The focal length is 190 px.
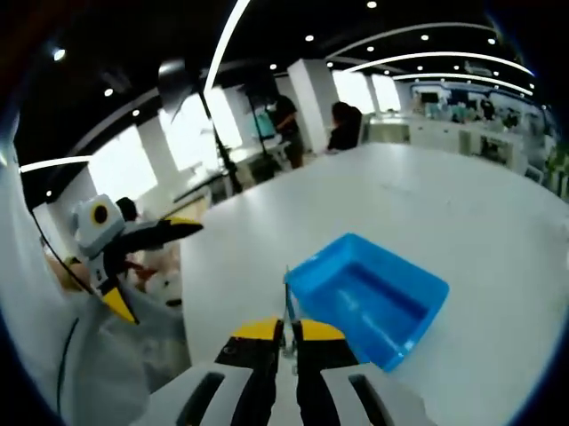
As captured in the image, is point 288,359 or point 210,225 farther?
point 210,225

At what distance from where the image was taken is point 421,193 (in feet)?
1.298

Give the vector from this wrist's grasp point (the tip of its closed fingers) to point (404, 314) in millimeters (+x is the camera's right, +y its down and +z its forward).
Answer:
(143, 47, 56)

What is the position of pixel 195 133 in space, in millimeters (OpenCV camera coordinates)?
(-1897, -1949, 3222)

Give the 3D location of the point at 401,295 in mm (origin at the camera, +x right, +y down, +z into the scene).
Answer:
(150, 89, 203)

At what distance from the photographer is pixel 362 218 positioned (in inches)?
15.19

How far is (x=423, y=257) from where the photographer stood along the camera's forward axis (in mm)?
243

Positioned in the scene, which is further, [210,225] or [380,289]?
[210,225]

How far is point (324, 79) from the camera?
2.843 meters

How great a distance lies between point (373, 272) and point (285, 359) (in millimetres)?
170

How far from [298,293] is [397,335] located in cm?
13.4

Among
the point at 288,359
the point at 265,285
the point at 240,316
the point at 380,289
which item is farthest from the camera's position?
the point at 265,285

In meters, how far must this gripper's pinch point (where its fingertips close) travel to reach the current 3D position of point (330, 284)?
0.151

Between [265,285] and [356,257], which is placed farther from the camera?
[265,285]

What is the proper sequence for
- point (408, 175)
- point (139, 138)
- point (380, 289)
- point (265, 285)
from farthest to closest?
point (139, 138), point (408, 175), point (265, 285), point (380, 289)

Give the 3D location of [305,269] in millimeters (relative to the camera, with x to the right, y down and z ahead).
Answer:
(25, 56, 245)

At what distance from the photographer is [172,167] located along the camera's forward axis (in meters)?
3.279

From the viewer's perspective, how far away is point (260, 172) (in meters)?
2.573

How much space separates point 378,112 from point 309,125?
2385 mm

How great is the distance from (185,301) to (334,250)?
0.295m

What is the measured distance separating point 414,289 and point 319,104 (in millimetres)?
3783

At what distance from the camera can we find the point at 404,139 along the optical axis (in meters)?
2.541

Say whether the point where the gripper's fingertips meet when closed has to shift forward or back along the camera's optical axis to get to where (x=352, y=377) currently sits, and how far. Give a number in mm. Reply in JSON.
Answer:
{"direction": "back", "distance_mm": 78}

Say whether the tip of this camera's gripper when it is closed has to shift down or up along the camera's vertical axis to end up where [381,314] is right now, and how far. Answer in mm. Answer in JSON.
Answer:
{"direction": "down", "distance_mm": 47}

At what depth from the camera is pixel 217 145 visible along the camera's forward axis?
2.777 feet

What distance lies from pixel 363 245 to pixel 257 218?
0.339 metres

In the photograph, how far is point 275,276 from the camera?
31.6cm
